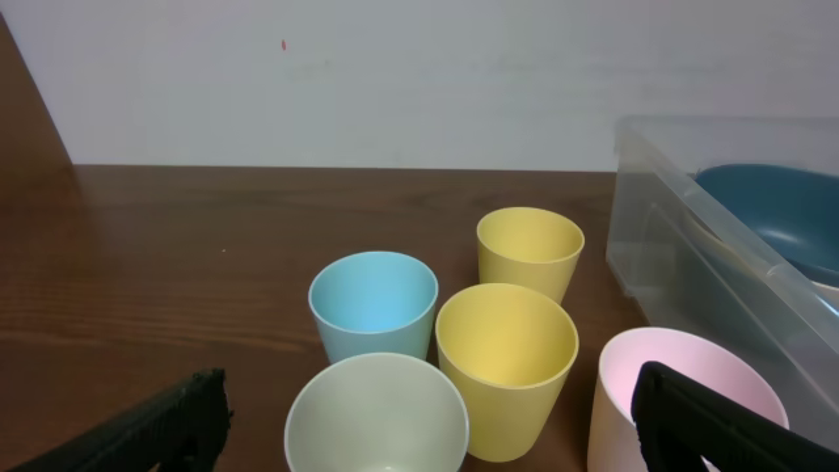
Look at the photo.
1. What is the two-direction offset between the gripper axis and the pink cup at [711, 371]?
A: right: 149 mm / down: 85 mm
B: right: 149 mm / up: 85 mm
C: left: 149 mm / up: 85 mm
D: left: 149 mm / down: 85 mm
A
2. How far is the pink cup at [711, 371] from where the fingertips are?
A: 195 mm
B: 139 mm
A
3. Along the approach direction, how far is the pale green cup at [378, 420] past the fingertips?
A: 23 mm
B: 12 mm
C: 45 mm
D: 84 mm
D
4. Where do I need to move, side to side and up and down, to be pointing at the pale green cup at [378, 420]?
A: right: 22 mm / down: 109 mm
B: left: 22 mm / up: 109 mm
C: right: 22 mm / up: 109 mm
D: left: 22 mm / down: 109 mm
D
